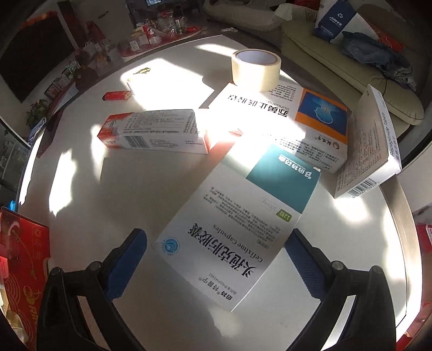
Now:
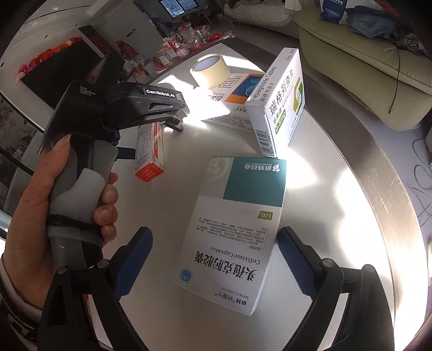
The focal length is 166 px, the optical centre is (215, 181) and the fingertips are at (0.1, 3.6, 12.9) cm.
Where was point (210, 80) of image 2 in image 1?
[263, 82]
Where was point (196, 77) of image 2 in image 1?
[245, 71]
